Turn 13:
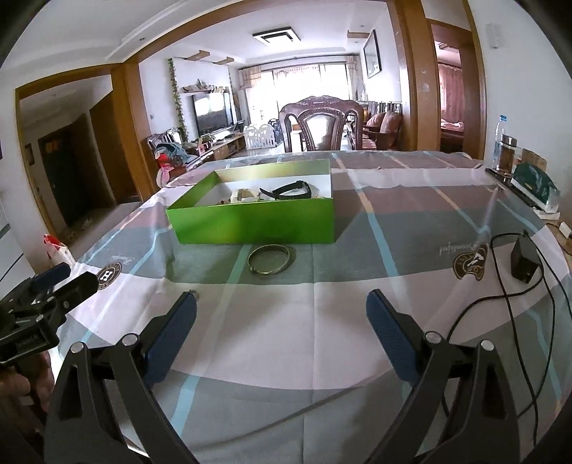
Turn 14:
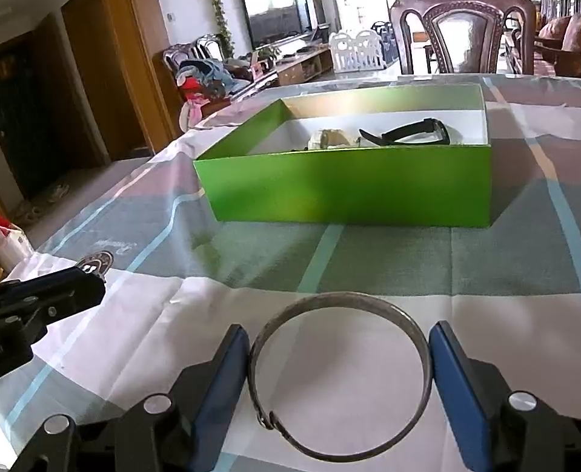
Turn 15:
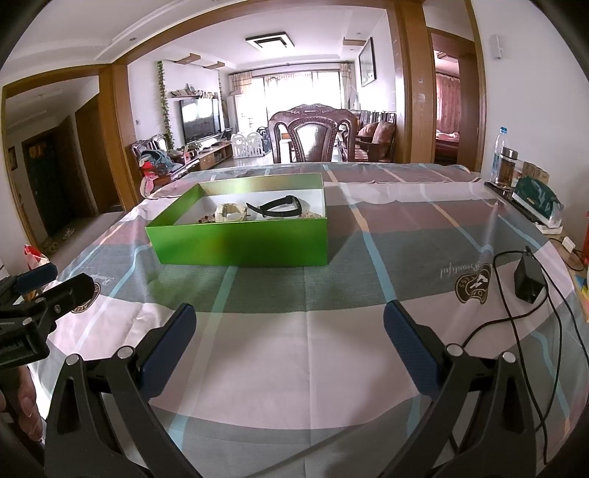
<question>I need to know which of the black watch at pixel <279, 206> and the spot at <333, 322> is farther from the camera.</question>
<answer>the black watch at pixel <279, 206></answer>
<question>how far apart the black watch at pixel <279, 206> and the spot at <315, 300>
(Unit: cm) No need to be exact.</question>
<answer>24 cm</answer>
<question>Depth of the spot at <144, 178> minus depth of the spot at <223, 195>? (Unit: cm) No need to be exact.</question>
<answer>213 cm</answer>
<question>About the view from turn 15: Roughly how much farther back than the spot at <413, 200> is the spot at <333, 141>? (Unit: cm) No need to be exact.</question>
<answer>56 cm</answer>
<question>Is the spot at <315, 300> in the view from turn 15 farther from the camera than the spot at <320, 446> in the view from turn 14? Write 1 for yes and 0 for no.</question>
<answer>1</answer>
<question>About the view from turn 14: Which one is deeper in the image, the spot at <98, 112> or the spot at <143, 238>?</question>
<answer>the spot at <98, 112></answer>
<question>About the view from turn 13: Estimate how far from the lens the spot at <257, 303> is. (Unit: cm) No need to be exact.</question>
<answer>25 cm</answer>
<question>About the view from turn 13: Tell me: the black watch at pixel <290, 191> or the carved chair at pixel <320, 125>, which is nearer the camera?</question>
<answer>the black watch</answer>
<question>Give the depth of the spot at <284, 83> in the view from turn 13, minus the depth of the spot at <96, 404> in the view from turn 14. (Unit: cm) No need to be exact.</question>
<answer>462 cm</answer>
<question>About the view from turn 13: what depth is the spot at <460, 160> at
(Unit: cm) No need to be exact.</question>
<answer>58 cm</answer>
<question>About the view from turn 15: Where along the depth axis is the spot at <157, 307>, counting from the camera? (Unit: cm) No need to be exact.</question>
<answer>25 cm</answer>
